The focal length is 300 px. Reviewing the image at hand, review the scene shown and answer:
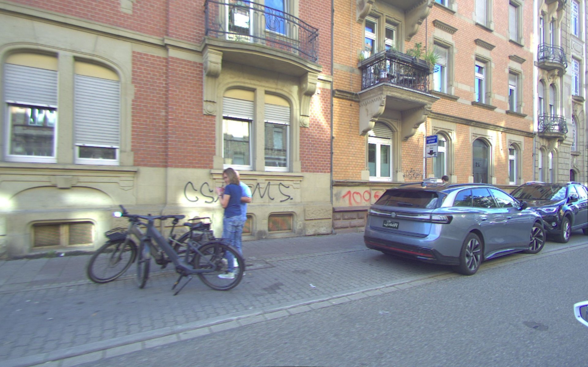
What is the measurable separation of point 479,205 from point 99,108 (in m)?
7.80

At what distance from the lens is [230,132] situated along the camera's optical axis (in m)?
13.4

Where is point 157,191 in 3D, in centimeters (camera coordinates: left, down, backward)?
(311, 13, -676)

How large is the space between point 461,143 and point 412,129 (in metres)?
3.82

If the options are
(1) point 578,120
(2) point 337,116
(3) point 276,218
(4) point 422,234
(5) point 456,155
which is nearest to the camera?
(4) point 422,234

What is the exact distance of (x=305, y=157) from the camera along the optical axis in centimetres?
861

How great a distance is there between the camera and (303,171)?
8541 millimetres

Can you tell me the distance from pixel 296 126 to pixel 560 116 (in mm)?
17612

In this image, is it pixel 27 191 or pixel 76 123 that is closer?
pixel 27 191

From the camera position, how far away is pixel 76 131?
20.3 ft

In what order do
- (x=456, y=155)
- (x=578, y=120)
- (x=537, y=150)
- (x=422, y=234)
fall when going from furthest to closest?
(x=578, y=120) > (x=537, y=150) > (x=456, y=155) > (x=422, y=234)

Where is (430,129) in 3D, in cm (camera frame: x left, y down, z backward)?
(-500, -201, -1127)

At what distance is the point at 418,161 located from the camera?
11051mm

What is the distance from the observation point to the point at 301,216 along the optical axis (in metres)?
8.42

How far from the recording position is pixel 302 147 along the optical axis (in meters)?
8.53

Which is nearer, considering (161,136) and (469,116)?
(161,136)

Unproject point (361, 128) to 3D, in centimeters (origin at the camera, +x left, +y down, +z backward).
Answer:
(-208, -176, -958)

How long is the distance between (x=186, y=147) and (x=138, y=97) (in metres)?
1.40

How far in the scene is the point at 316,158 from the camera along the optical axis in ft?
28.8

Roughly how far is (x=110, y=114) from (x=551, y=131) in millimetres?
19944

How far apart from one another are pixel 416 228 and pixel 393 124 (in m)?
6.25

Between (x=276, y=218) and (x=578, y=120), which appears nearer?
(x=276, y=218)

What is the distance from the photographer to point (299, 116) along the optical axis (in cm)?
847
